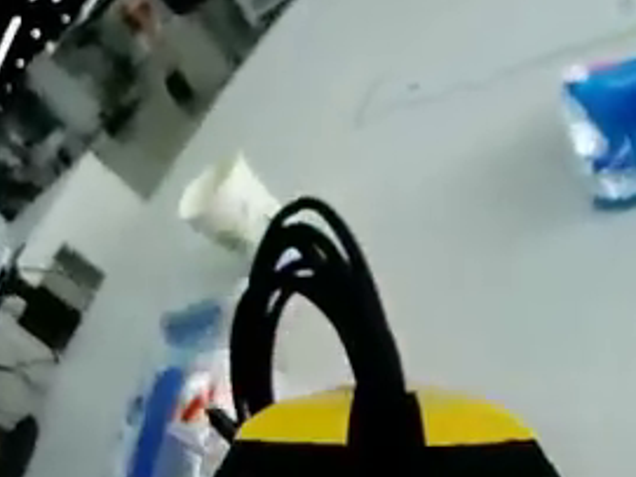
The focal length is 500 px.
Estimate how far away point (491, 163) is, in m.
0.31
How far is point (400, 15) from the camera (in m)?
0.60
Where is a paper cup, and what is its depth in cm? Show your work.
Location: (228, 205)
Edge pixels: (205, 234), (259, 179)
Apparent size = sqrt((259 - 205)^2 + (234 - 179)^2) = 77 px
True size: about 5.8 cm
Distance = focal length * true size / apparent size = 500 * 5.8 / 77 = 37.7 cm
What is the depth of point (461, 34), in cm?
46.4
